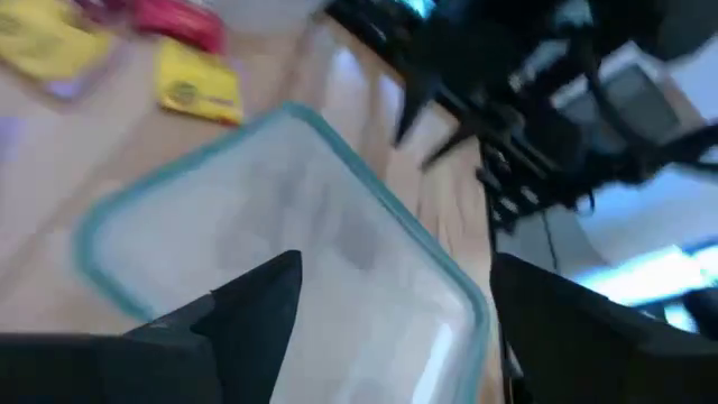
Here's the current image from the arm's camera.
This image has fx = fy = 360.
From the viewpoint of this shot, is the container seen at 281,225 under 20 centimetres away?
No.
Please determine whether point 82,324 is closer to the camera than point 489,259.
Yes.
How much more remote from the camera is point 458,322 than point 51,35? Reply in plain English.
The difference in camera distance, point 458,322 minus point 51,35, is 13.5 centimetres.
Estimate how far from the lens point 137,222 is. Reply in plain English.
Point 137,222 lies at roughly 23.5 centimetres from the camera.
Need the farther of point 303,212 and point 359,170 from the camera. Reply in plain English.
Out of point 303,212 and point 359,170, the one further from the camera is point 359,170.
Between point 489,259 and the container seen at 281,225, how far is it? Reply in plain English.
The straight-line distance between the container seen at 281,225 and point 489,259 is 28.1 centimetres.
